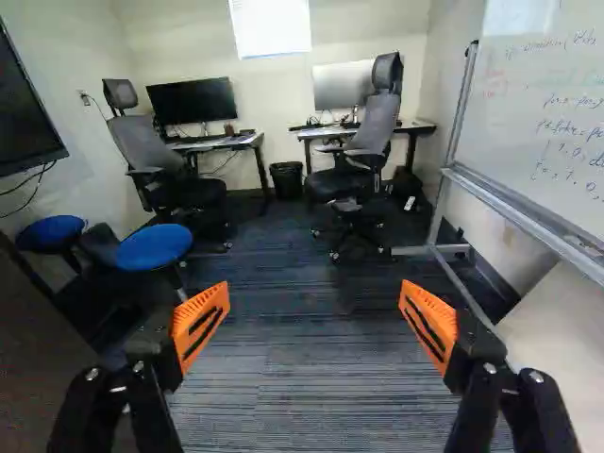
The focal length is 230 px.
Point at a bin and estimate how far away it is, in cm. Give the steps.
Position in the image: (286, 178)
Edge pixels: (285, 162), (285, 200)
Span in the image = 200 − 162 = 38 px
Real span ≈ 42.4 cm
Distance = focal length × real span ÷ span in the image = 230 × 42.4 ÷ 38 = 256.6 cm
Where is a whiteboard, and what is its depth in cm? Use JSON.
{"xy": [548, 114], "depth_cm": 68.3}
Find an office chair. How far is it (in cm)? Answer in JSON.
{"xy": [152, 142], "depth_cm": 167.4}
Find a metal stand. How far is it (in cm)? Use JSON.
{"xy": [459, 127], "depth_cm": 114.9}
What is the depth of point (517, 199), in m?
0.836
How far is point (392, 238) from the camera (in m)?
1.875
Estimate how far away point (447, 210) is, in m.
1.865
